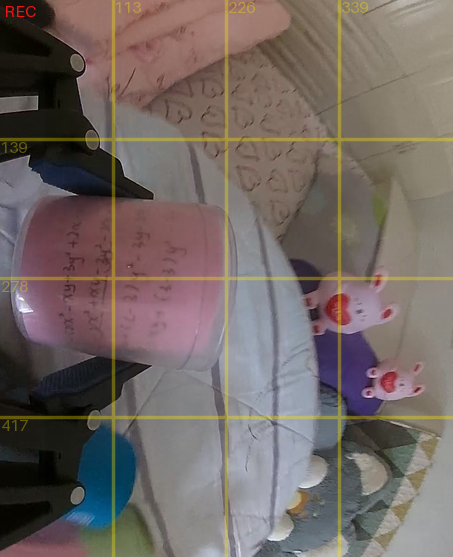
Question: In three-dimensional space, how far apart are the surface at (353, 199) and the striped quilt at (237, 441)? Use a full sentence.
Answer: The Euclidean distance from the surface at (353, 199) to the striped quilt at (237, 441) measures 37.9 inches.

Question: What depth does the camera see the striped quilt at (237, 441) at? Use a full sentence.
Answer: Relative to the camera, the striped quilt at (237, 441) sits at a depth of 8.2 inches.

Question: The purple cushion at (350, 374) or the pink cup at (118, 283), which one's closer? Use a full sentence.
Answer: When the pink cup at (118, 283) and the purple cushion at (350, 374) are compared by distance to the camera, the closer is the pink cup.

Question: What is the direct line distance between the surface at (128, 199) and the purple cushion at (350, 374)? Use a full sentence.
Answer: Taking depth into account, the surface at (128, 199) and the purple cushion at (350, 374) are 25.9 inches apart.

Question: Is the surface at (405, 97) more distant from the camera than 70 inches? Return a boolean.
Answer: false

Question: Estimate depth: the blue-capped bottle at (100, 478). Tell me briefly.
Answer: The blue-capped bottle at (100, 478) sits 3.8 inches from the camera.

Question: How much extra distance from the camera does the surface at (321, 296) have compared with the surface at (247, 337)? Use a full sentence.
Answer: How much farther the surface at (321, 296) is than the surface at (247, 337) from the camera: 10.3 inches.

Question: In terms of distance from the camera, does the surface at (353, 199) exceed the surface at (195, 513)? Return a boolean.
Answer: true

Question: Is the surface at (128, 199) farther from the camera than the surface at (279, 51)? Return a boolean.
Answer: false

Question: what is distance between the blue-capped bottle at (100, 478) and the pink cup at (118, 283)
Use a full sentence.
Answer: A straight line from the blue-capped bottle at (100, 478) to the pink cup at (118, 283) would be 3.8 inches long.

